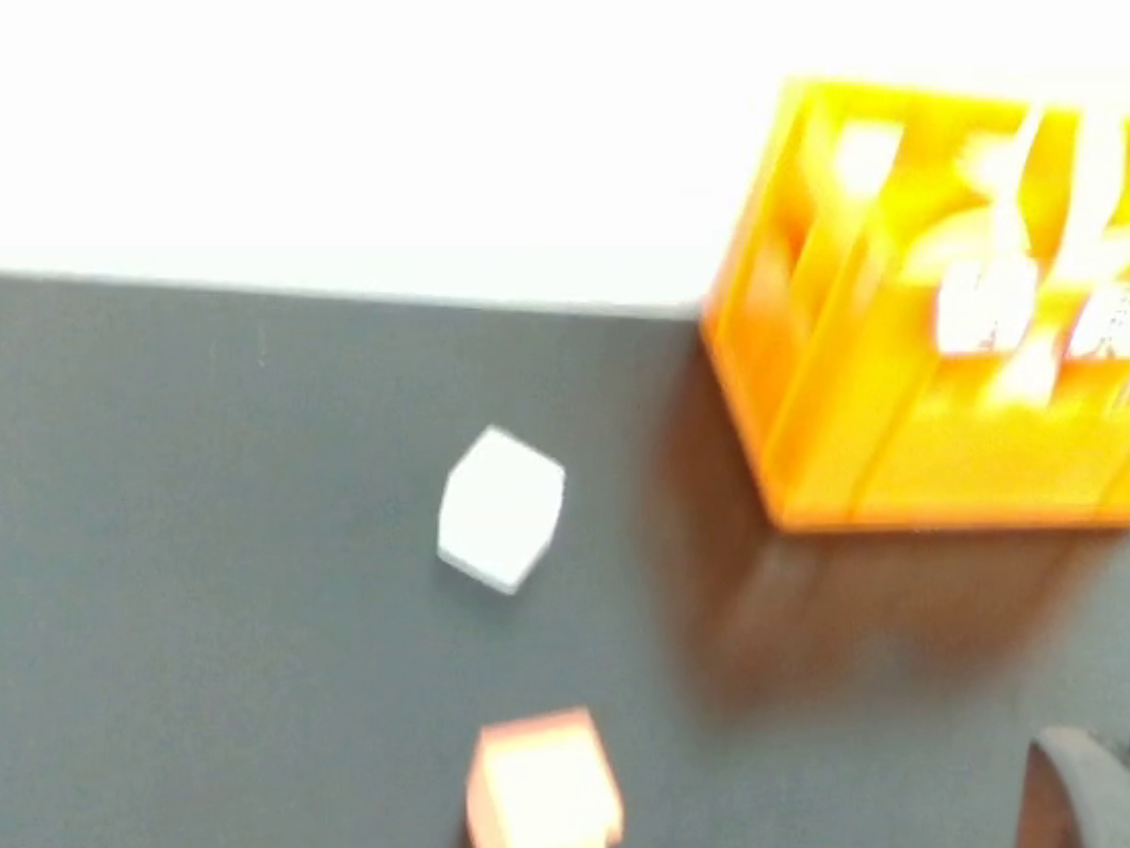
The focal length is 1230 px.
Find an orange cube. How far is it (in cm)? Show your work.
Position in the image: (544, 806)
Opposite edges: (468, 831), (616, 790)
Size in the image = √((616 − 468)² + (831 − 790)²) = 154 px
Physical size ≈ 5.3 cm
Distance from the camera = focal length × physical size ÷ size in the image = 1230 × 5.3 ÷ 154 = 42.3 cm
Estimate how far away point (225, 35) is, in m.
0.504
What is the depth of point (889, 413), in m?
0.510
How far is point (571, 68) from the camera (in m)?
0.539
